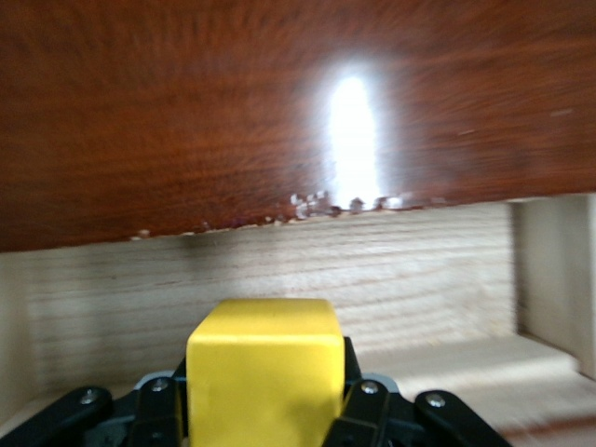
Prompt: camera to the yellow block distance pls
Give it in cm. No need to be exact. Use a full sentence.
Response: The camera's distance to the yellow block comes out to 11 centimetres.

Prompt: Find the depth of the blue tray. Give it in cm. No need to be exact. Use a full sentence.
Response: This image doesn't seem to have a blue tray in it.

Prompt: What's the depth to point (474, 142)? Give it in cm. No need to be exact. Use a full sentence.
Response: The camera is separated from point (474, 142) by 14 centimetres.

